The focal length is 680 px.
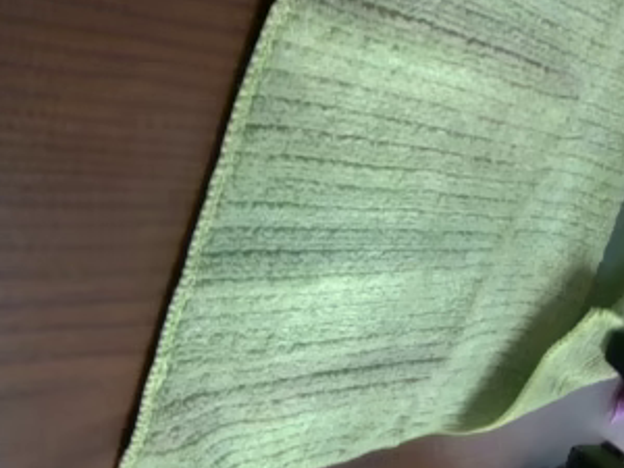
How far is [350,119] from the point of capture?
19.7 cm

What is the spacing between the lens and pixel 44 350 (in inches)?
6.55

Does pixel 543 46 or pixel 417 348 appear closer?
pixel 543 46

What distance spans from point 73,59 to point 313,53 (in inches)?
2.53

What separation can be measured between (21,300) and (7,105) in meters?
0.049

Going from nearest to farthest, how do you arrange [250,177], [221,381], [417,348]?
[250,177]
[221,381]
[417,348]

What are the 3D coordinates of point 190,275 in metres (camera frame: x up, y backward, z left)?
(-0.012, -0.186, 0.034)

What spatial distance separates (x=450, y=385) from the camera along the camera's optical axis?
1.104 feet

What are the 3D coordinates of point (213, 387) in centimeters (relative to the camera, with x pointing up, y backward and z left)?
(-5.0, -21.8, 3.2)

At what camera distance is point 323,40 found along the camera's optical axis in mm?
176

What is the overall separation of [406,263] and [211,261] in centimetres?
9.3

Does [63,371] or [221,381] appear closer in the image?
[63,371]

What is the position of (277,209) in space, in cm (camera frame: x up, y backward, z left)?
(0.7, -19.7, 1.0)

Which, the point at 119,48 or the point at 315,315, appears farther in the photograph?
the point at 315,315

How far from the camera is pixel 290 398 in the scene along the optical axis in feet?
0.824

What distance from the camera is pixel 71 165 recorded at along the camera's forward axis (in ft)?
0.480

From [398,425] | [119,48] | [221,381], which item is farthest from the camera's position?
[398,425]

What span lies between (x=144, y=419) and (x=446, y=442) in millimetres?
222

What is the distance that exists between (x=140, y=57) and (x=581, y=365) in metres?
0.296

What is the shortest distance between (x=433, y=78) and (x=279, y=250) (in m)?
0.072

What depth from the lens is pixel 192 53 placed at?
0.153 meters

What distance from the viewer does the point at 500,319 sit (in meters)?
0.334

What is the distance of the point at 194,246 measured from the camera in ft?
0.596
